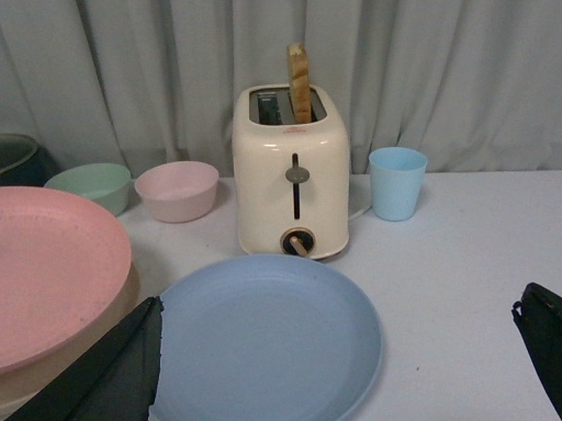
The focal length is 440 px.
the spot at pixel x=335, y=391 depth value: 14.5 inches.
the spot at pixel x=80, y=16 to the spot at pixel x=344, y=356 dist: 21.0 inches.
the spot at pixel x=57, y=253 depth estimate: 17.9 inches.
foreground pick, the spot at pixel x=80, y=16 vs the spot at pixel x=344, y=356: The spot at pixel x=344, y=356.
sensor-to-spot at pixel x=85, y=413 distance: 2.7 inches.
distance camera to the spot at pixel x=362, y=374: 14.7 inches.
